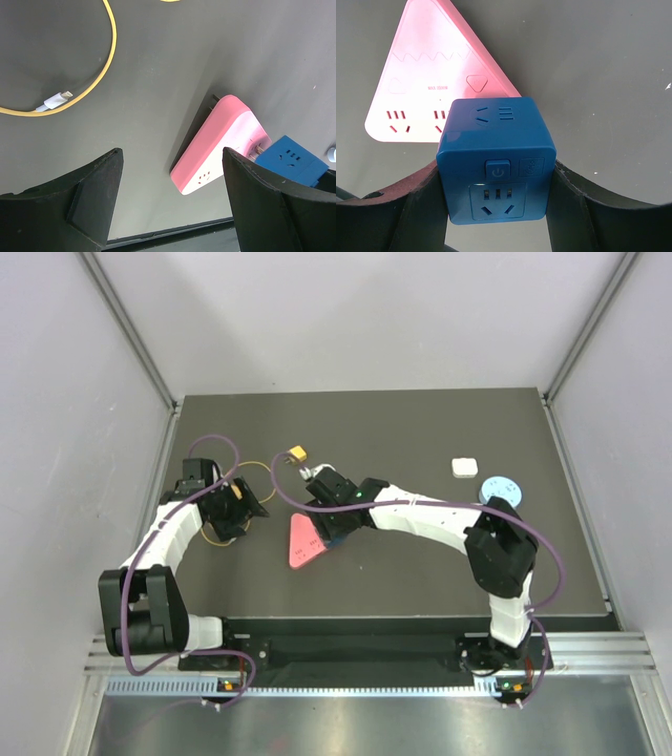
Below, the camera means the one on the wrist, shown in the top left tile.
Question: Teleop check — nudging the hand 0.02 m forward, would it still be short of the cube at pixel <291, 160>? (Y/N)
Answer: Y.

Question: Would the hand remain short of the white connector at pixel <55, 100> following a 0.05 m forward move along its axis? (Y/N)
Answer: N.

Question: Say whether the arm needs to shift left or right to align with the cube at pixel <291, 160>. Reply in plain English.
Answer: To reach the cube at pixel <291, 160>, the hand has to go right.

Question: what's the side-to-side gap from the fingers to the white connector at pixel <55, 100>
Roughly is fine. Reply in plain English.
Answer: The left/right displacement of the white connector at pixel <55, 100> relative to the tool tip is 0.09 m to the left.

